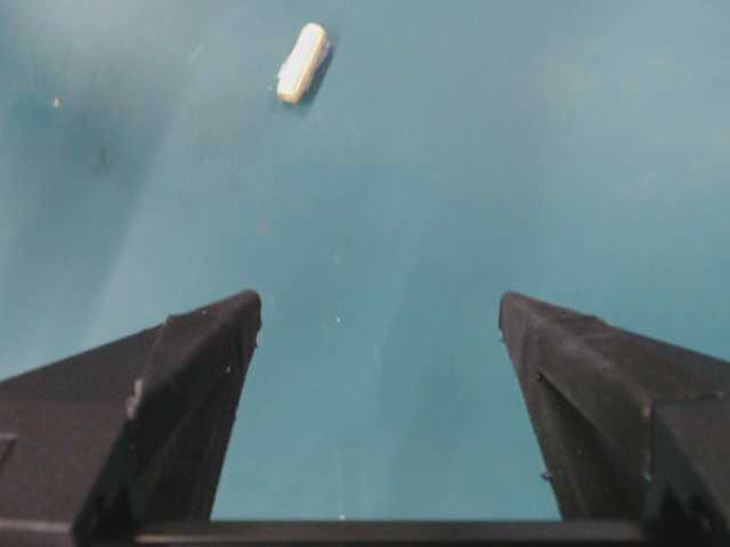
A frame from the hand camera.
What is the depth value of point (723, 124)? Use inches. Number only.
10.3
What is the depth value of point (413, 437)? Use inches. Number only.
9.4
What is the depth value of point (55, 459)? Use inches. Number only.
3.2
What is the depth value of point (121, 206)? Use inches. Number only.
9.6
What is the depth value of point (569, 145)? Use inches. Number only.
10.1
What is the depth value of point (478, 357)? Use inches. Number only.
9.6
